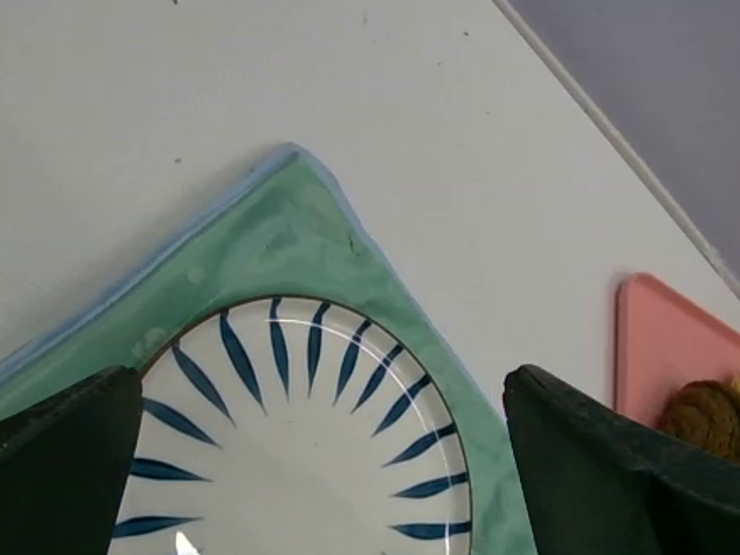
Camera-wise, the spot at pixel (x=393, y=395) or the spot at pixel (x=253, y=532), which is closer?
The spot at pixel (x=253, y=532) is closer to the camera.
What's the depth of the spot at pixel (x=515, y=83) in this frame? Answer in centimeters. A rough figure will do.
It's 53 cm away.
How far into the scene is the green cloth at pixel (x=293, y=208), counting from the camera? Answer in centimeters. A rough figure will do.
35 cm, roughly.
How far does the camera sit from the striped plate at pixel (x=293, y=479)? Answer in centimeters. A rough figure will do.
About 31 cm.
